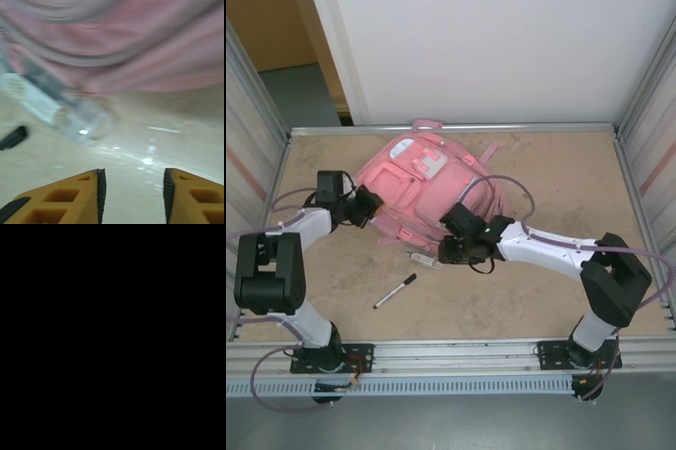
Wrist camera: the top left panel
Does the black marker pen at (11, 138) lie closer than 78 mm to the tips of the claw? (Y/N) N.
